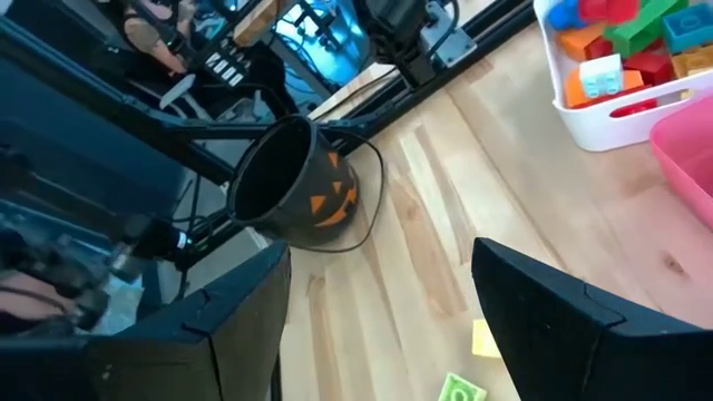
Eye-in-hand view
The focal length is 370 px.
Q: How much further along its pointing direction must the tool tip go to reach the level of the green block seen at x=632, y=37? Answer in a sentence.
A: The green block seen at x=632, y=37 lies ahead of the gripper tips, along the gripper axis, by 28.0 centimetres.
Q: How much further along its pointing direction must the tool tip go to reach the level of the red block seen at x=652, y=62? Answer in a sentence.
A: The red block seen at x=652, y=62 lies ahead of the gripper tips, along the gripper axis, by 27.5 centimetres.
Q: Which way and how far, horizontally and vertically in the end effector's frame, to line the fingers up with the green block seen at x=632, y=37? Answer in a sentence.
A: To center the green block seen at x=632, y=37 on the tool axis, the gripper moves 25.3 centimetres to the right and 7.8 centimetres up.
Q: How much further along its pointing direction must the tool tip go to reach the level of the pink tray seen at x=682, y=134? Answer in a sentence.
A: The pink tray seen at x=682, y=134 lies ahead of the gripper tips, along the gripper axis, by 20.2 centimetres.
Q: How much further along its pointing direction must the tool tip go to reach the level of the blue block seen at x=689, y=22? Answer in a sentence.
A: The blue block seen at x=689, y=22 lies ahead of the gripper tips, along the gripper axis, by 27.2 centimetres.
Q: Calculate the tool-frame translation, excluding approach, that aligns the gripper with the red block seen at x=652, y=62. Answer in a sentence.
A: To center the red block seen at x=652, y=62 on the tool axis, the gripper moves 27.5 centimetres to the right and 5.5 centimetres up.
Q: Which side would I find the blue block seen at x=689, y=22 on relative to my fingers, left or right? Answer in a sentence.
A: To center on the blue block seen at x=689, y=22, the arm must translate right.
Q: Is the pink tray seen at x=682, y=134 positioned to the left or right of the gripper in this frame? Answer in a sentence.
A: The side of the gripper that the pink tray seen at x=682, y=134 is on is the right.
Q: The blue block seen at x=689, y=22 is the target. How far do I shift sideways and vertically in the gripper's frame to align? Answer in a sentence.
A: The sideways and vertical offset from the gripper's axis to the blue block seen at x=689, y=22 is 29.6 centimetres to the right and 8.9 centimetres up.
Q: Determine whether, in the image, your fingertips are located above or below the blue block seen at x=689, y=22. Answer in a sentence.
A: The fingertips appear below the blue block seen at x=689, y=22 in the image.
